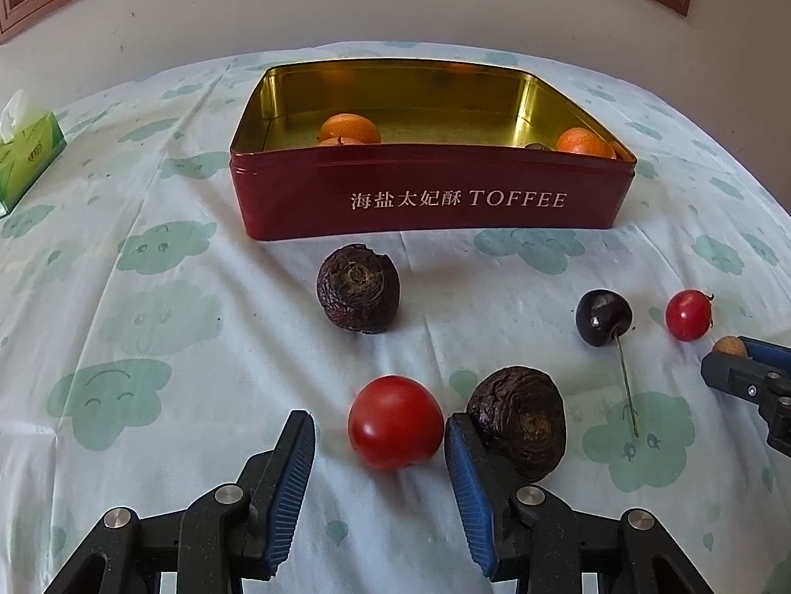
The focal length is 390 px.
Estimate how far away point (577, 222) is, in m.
0.210
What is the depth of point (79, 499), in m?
0.107
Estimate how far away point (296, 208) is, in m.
0.183
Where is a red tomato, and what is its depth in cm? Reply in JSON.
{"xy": [393, 422], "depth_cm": 11.0}
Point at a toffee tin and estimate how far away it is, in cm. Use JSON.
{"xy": [431, 198], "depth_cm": 18.8}
